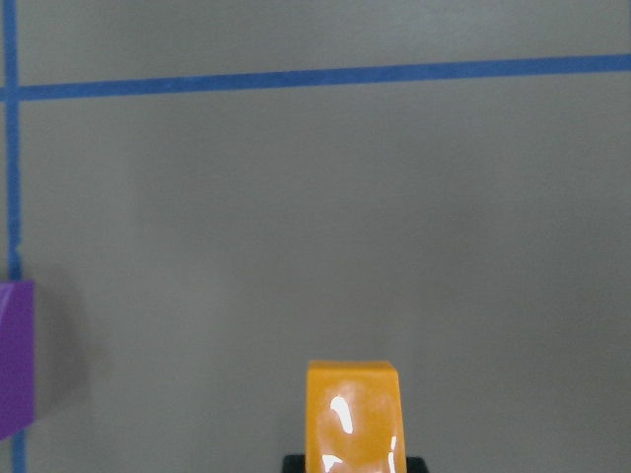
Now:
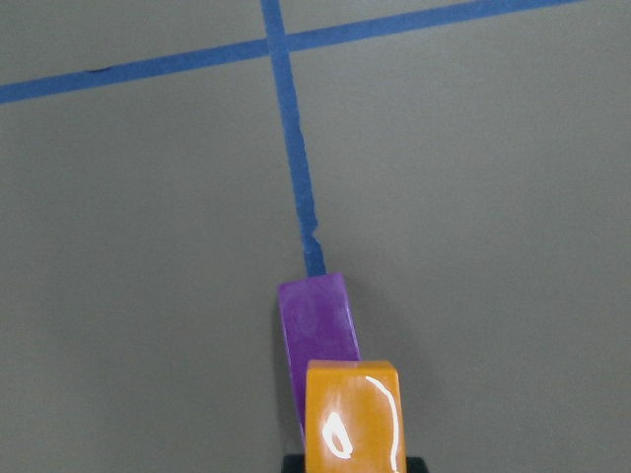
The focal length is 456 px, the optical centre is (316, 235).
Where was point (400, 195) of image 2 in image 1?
[83, 228]
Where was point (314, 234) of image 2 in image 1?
[17, 248]
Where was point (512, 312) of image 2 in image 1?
[149, 331]
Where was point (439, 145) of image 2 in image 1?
[118, 192]
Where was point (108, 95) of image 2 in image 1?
out of view
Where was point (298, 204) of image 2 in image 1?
[9, 223]
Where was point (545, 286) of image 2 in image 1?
[177, 315]
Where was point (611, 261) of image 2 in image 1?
[230, 304]
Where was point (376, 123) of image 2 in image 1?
[74, 168]
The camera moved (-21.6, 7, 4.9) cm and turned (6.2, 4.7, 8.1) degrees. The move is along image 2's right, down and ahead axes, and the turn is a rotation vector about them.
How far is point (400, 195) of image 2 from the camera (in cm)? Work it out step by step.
Same point in image 1: (83, 228)
Lens distortion: small
Corrected for the turn = (83, 228) rotated by (-6.2, -4.7, -8.1) degrees = (37, 316)
Disparity in x = 37 - 400 = -363 px
Pixels from centre = 37 - 316 = -279 px
Depth = (focal length * move right - pixels from centre * move ahead) / disparity = (456 * (-21.6) - (-279) * 4.9) / (-363) = (-9849.6 - (-1367.1)) / (-363) = -8482.5 / (-363) = 23.4 cm
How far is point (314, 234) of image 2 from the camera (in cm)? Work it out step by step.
Same point in image 1: (17, 248)
Lens distortion: small
Corrected for the turn = (17, 248) rotated by (-6.2, -4.7, -8.1) degrees = (-36, 348)
Disparity in x = -36 - 314 = -350 px
Pixels from centre = -36 - 316 = -352 px
Depth = (focal length * move right - pixels from centre * move ahead) / disparity = (456 * (-21.6) - (-352) * 4.9) / (-350) = (-9849.6 - (-1724.8)) / (-350) = -8124.8 / (-350) = 23.2 cm
